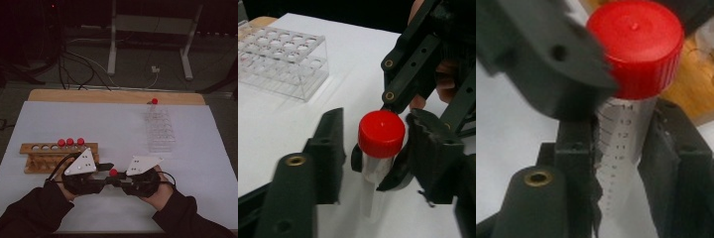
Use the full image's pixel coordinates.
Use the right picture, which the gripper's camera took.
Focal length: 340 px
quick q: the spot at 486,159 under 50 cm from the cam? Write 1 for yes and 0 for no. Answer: 1
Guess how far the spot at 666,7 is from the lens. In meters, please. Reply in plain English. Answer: The camera is separated from the spot at 666,7 by 0.076 m.
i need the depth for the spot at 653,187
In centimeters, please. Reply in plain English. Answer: The spot at 653,187 lies at roughly 9.0 cm from the camera.
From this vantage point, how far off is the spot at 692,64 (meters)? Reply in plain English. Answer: The spot at 692,64 appears at a camera distance of 0.253 m.
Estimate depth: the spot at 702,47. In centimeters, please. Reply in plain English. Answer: The distance from the camera to the spot at 702,47 is 24.6 cm.
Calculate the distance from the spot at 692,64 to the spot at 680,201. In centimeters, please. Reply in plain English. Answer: Measured in 3D, the distance from the spot at 692,64 to the spot at 680,201 is 19.2 cm.
